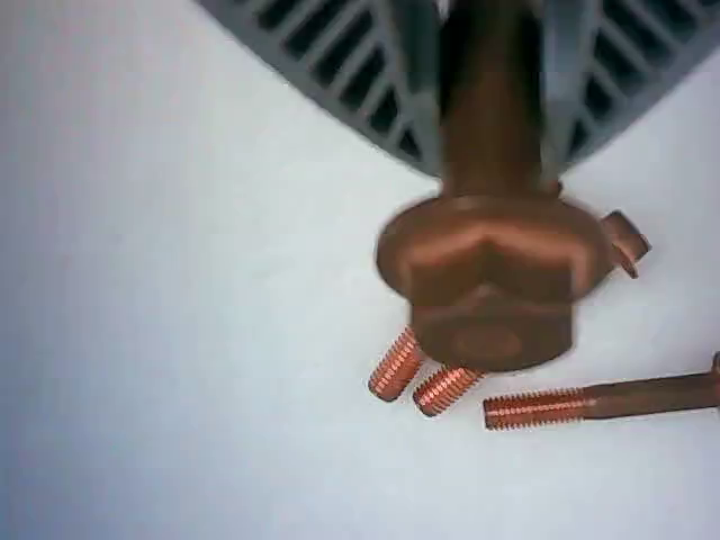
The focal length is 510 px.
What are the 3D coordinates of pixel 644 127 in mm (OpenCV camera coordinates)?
(167, -84, 300)

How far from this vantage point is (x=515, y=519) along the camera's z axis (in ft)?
0.870

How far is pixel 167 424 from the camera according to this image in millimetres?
294

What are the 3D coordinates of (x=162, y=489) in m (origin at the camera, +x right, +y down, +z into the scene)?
(-0.111, 0.124, 0.287)

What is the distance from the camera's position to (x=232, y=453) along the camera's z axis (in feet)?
0.941

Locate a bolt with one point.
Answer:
[491,271]

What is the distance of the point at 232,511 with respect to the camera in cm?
28.0

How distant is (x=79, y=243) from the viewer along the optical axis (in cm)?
32.5

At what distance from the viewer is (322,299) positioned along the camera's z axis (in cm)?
30.0

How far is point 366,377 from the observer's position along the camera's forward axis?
0.946 ft

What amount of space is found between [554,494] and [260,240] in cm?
21.6

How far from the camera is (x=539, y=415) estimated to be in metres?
0.257

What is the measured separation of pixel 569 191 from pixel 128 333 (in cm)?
27.6

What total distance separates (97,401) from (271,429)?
0.107 meters

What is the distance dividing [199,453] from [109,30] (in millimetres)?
293
